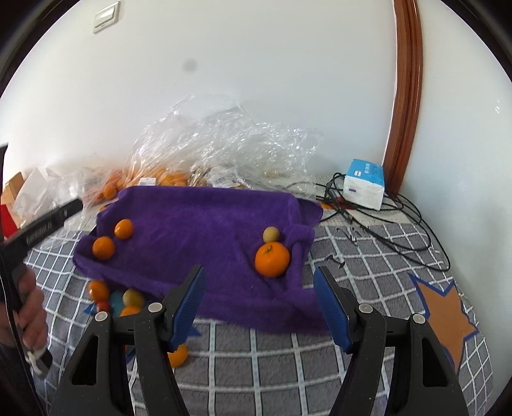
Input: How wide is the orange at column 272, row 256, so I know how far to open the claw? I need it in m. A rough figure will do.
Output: Roughly 0.04 m.
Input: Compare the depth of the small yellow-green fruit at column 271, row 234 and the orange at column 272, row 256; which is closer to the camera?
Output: The orange.
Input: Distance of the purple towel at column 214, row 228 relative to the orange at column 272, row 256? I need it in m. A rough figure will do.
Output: Roughly 0.12 m.
